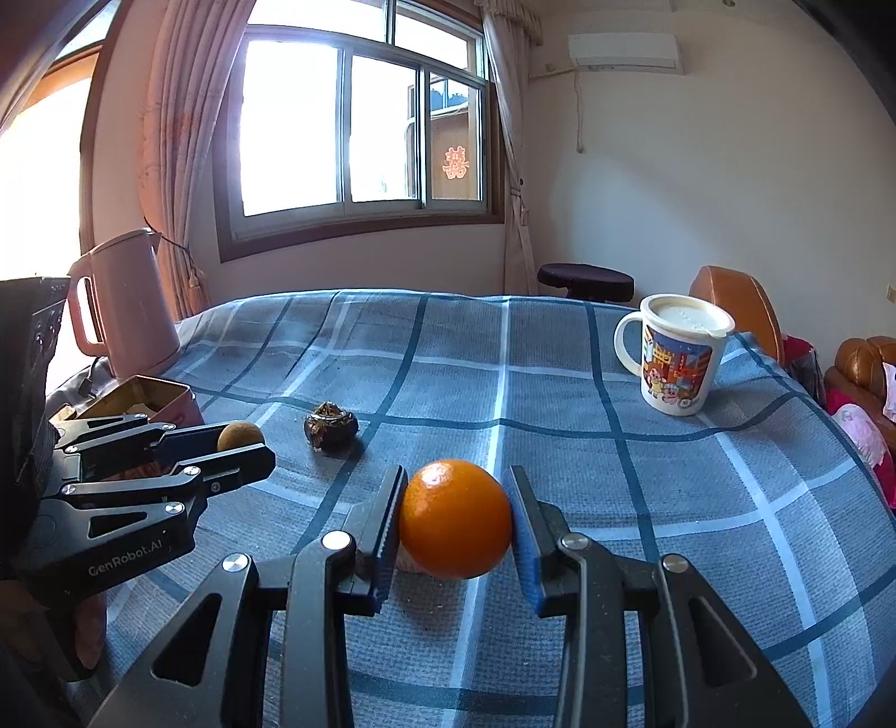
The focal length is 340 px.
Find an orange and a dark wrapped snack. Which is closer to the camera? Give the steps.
Orange: at (455, 517), depth: about 9.0 cm
Dark wrapped snack: at (331, 425), depth: about 24.6 cm
Depths: 9.0 < 24.6
Closer: orange
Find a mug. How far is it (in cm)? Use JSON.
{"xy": [675, 355], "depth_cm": 25.4}
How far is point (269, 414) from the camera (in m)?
0.288
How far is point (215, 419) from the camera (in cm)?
28.8
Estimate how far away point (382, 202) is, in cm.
152.1
